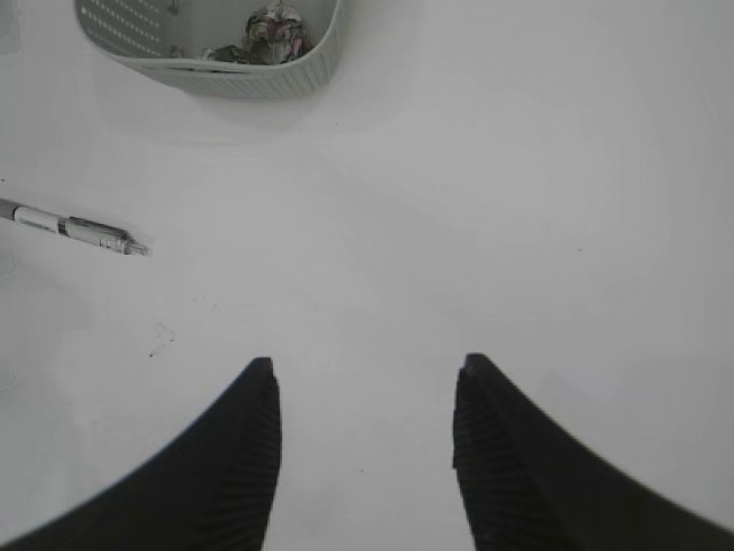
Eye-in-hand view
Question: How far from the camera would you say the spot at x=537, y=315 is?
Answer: The depth is 15.0 in.

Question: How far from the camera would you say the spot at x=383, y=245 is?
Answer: The depth is 15.4 in.

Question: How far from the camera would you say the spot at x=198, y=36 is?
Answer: The depth is 16.0 in.

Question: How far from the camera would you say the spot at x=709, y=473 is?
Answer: The depth is 14.5 in.

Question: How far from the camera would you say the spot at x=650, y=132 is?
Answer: The depth is 15.0 in.

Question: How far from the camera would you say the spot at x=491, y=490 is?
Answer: The depth is 3.7 in.

